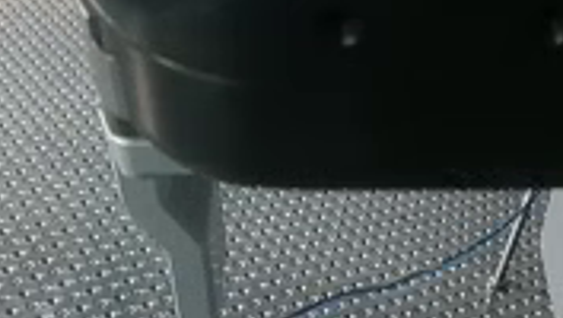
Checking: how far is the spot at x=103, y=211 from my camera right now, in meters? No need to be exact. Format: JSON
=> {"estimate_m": 0.75}
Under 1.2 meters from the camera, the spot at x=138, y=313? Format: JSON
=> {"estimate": true}
